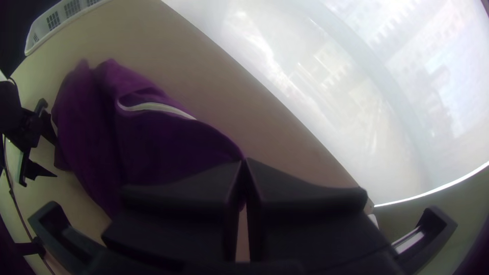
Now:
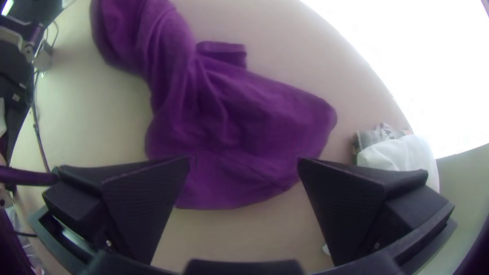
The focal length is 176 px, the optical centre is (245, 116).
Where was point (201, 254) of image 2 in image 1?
out of view
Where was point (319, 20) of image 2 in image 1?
[268, 98]
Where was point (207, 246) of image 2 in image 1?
out of view
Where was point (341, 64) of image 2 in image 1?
[286, 154]
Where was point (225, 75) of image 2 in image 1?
hidden
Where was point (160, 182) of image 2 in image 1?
on the gripper
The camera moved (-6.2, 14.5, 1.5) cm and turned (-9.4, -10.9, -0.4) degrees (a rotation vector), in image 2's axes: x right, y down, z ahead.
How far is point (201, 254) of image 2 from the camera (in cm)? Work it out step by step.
Match in image 1: out of view, so can't triangulate
Depth by eye ≈ 20.1 cm
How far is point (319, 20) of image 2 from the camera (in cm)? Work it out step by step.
Match in image 1: (268, 98)
Lens distortion: too large to triangulate
Depth by eye ≈ 38.6 cm
